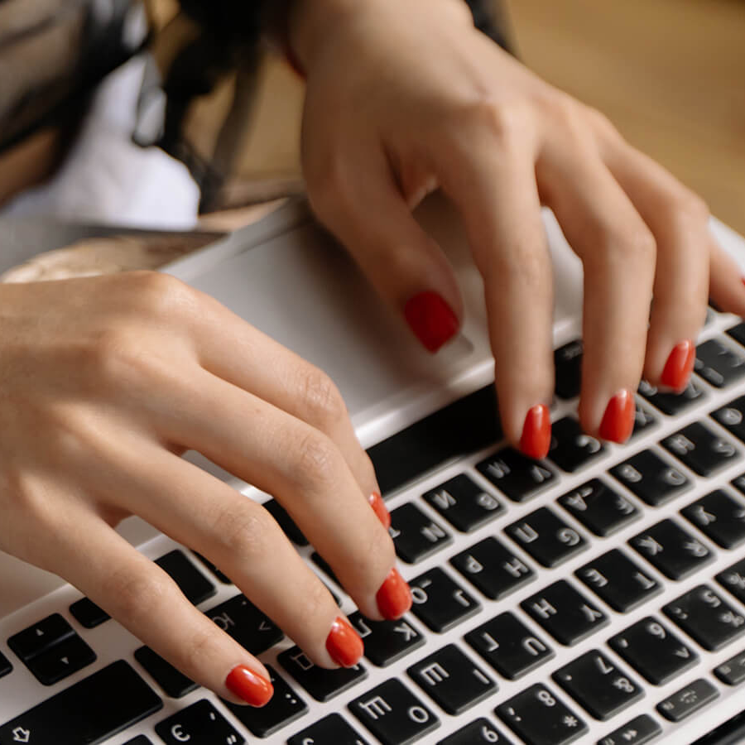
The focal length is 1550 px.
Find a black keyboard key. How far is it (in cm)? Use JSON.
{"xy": [437, 440], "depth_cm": 46.2}
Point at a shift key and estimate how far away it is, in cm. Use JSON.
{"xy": [85, 711], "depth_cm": 39.7}
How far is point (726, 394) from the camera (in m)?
0.475
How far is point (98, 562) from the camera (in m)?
0.409
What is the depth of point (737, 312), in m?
0.495
